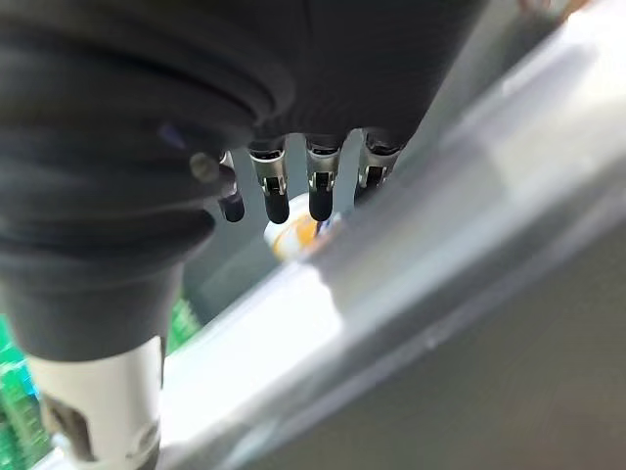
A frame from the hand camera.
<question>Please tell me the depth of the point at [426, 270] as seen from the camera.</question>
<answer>roughly 3.9in</answer>
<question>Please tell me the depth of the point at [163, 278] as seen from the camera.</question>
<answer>roughly 2.5in</answer>
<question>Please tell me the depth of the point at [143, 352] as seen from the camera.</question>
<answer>roughly 2.8in</answer>
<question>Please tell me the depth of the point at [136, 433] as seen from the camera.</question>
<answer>roughly 3.3in</answer>
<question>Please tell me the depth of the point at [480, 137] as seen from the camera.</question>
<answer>roughly 3.5in</answer>
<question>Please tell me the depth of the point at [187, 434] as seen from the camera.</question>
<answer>roughly 4.9in</answer>
